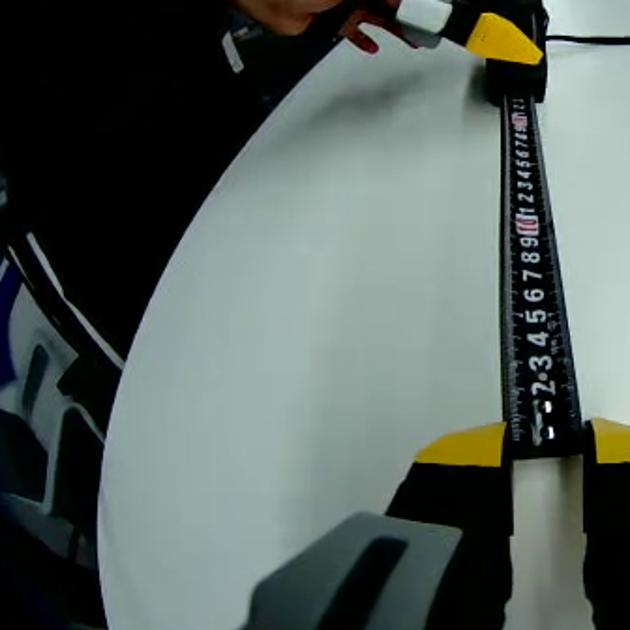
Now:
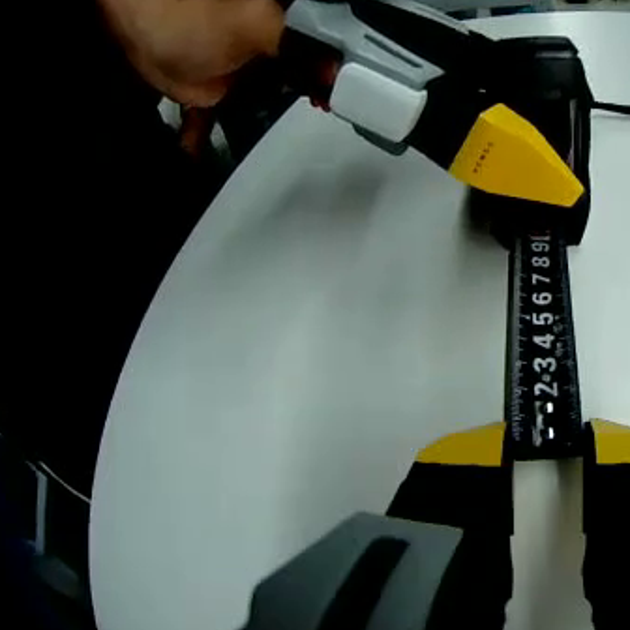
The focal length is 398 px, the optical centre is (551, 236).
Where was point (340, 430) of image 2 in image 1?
[385, 197]
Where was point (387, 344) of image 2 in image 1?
[418, 155]
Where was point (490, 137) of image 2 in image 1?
[487, 26]
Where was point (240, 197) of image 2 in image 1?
[293, 112]
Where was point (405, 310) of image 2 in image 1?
[431, 139]
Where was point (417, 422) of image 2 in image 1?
[438, 184]
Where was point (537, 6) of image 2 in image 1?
out of view
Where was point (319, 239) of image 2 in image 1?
[366, 119]
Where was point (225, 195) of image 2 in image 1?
[278, 114]
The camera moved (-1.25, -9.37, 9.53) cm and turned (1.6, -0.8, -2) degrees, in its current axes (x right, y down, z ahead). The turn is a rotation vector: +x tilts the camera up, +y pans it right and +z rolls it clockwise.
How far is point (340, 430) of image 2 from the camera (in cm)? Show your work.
In image 1: (385, 197)
Lens distortion: too large to triangulate
Depth ≈ 12.3 cm
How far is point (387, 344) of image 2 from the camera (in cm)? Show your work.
In image 1: (418, 155)
Lens distortion: too large to triangulate
Depth ≈ 15.2 cm
